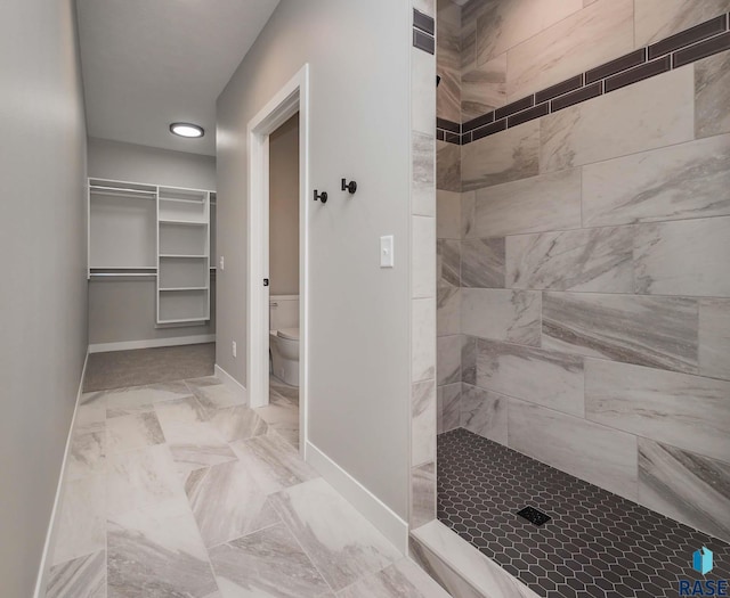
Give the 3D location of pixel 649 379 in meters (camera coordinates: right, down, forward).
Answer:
(1.16, 0.33, 1.62)

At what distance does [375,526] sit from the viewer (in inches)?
61.4

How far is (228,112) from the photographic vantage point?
3361 mm

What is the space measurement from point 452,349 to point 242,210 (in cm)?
187

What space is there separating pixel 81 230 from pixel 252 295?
1671 mm

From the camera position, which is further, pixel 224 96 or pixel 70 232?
pixel 224 96

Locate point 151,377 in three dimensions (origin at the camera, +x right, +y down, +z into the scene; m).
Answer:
(-1.99, 0.73, 3.71)

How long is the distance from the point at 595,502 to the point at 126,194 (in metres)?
5.58

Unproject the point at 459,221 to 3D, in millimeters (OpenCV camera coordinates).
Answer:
(584, -481, 2471)

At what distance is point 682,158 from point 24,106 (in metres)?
2.18

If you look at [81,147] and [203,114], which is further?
[203,114]

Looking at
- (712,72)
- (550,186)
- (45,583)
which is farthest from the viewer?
(550,186)

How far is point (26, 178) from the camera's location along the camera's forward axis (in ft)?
3.59

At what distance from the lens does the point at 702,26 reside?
1472 millimetres

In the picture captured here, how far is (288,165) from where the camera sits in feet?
13.3

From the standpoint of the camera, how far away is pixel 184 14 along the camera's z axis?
2.51 meters

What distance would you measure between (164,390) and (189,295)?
2.42 m

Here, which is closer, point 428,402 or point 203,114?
point 428,402

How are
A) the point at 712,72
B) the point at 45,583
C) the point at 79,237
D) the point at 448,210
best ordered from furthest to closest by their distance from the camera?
the point at 79,237, the point at 448,210, the point at 712,72, the point at 45,583

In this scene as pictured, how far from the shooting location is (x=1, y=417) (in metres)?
0.81

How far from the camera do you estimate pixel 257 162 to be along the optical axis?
285 cm

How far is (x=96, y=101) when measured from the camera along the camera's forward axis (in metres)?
3.79

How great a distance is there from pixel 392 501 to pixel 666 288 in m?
1.35
